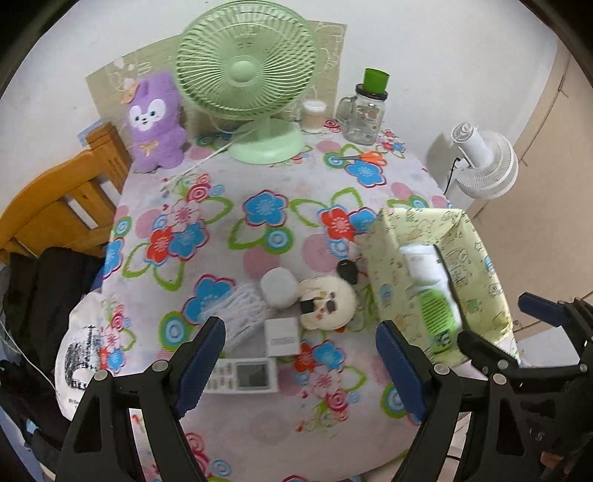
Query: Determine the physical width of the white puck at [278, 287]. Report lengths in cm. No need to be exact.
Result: 5
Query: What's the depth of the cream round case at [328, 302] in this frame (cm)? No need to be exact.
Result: 29
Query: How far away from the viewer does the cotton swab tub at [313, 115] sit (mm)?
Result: 448
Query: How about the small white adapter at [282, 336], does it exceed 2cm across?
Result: Yes
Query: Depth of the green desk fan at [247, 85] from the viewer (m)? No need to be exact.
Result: 0.24
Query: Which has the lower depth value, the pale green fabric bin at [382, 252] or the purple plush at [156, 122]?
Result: pale green fabric bin
